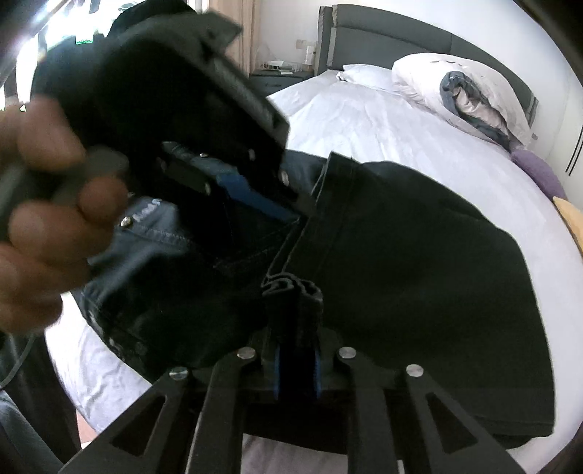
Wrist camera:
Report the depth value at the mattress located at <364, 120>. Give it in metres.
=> 0.476 meters
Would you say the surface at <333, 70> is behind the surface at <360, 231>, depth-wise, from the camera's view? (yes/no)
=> yes
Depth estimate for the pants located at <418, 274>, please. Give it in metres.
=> 0.159 meters
